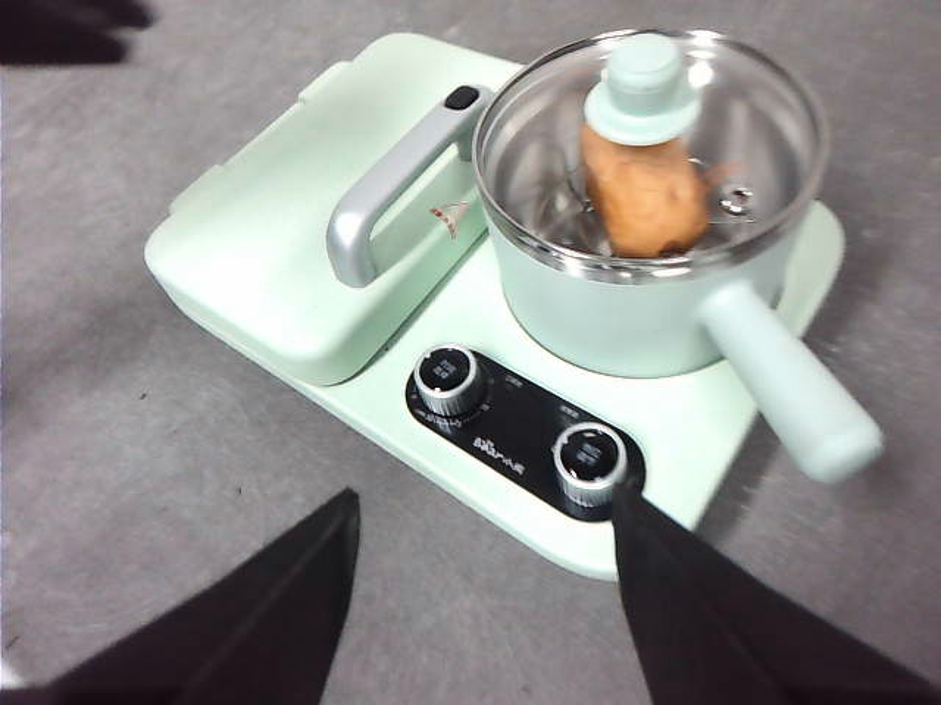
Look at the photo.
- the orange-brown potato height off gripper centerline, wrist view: Up 0.031 m.
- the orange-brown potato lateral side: Right.
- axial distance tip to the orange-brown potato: 0.202 m.
